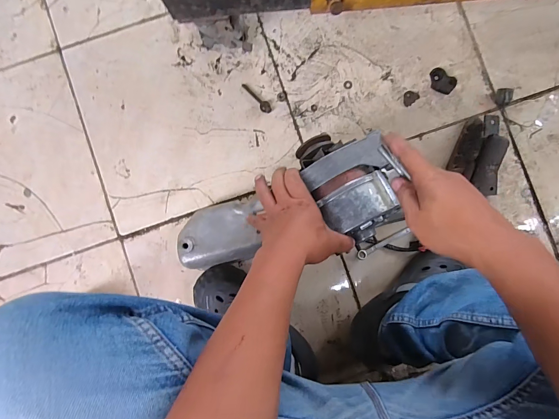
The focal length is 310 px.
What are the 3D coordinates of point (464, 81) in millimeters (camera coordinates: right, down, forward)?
(378, -261, 618)

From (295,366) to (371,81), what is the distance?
0.562 metres

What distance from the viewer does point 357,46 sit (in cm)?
64.1

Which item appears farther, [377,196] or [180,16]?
[180,16]

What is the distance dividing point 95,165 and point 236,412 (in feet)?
1.979

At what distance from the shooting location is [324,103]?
63.9 centimetres

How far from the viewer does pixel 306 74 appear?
0.643 metres

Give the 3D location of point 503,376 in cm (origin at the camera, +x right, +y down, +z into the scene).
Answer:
(21.5, 16.0, 28.0)

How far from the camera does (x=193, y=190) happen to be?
25.62 inches

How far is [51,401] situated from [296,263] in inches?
8.35

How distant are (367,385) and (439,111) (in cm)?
52.9

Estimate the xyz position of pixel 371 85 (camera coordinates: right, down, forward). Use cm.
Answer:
(19.0, -25.1, 63.4)

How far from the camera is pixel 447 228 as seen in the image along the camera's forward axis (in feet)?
0.865

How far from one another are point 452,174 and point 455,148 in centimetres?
36.9

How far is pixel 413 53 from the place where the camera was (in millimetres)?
630

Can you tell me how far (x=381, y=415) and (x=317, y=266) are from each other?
1.078 feet

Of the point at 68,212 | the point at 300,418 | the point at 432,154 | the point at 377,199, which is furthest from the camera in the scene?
the point at 68,212

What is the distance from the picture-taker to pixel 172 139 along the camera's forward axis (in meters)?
0.657

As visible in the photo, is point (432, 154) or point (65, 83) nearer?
point (432, 154)

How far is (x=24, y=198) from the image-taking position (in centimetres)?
67.9

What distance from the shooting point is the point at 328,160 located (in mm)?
413

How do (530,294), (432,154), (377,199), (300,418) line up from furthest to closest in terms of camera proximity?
1. (432,154)
2. (377,199)
3. (300,418)
4. (530,294)

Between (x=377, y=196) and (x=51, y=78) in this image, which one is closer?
(x=377, y=196)
